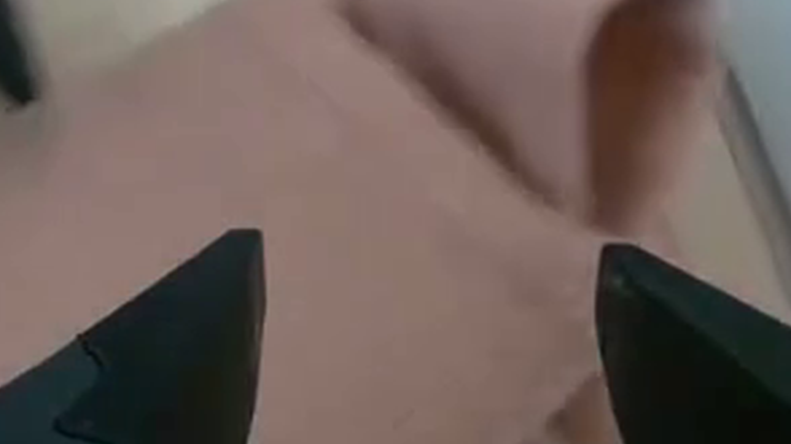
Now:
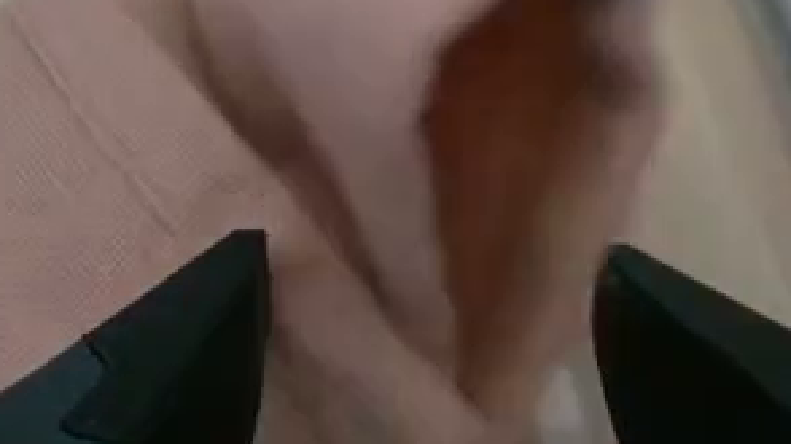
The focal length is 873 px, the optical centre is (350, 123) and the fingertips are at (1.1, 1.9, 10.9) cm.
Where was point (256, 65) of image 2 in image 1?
[423, 49]
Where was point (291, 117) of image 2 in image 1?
[462, 80]
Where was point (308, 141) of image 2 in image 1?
[476, 95]
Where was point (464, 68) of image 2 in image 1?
[600, 44]
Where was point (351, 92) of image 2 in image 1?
[516, 63]
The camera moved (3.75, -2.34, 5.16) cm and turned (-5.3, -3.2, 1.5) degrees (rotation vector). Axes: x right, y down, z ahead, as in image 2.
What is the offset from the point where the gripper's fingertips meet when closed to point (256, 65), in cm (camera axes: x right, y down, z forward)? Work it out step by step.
Same point in image 1: (423, 49)
Lens distortion: small
Corrected for the turn = (423, 49) rotated by (5.3, 3.2, -1.5) degrees = (471, -37)
Disparity in x = 471 − 256 = 215 px
Pixels from centre = 471 − 350 = 121 px
Depth = (focal length × move right − pixels from centre × move ahead) / disparity = (873 × 3.75 − 121 × 5.16) / 215 = (3273.75 − 624.36) / 215 = 2649.39 / 215 = 12.3 cm
Right of the camera = (x − centre x) × depth / focal length = (256 − 350) × 12.3 / 873 = -1.3 cm
Down from the camera = (y − centre y) × depth / focal length = (65 − 123) × 12.3 / 873 = -0.8 cm
From the fingertips = (right, down, depth) − fingertips = (-1.3, -0.8, 12.3) − (1.1, 1.9, 10.9) = (-2.4, -2.7, 1.4) cm
Between the fingers? no
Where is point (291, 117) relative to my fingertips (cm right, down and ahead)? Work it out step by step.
Same point in image 1: (462, 80)
Lens distortion: small
Corrected for the turn = (462, 80) rotated by (5.3, 3.2, -1.5) degrees = (511, -6)
Disparity in x = 511 − 291 = 220 px
Pixels from centre = 511 − 350 = 161 px
Depth = (focal length × move right − pixels from centre × move ahead) / disparity = (873 × 3.75 − 161 × 5.16) / 220 = (3273.75 − 830.76) / 220 = 2442.99 / 220 = 11.1 cm
Right of the camera = (x − centre x) × depth / focal length = (291 − 350) × 11.1 / 873 = -0.8 cm
Down from the camera = (y − centre y) × depth / focal length = (117 − 123) × 11.1 / 873 = -0.1 cm
From the fingertips = (right, down, depth) − fingertips = (-0.8, -0.1, 11.1) − (1.1, 1.9, 10.9) = (-1.9, -2.0, 0.2) cm
Between the fingers? maybe
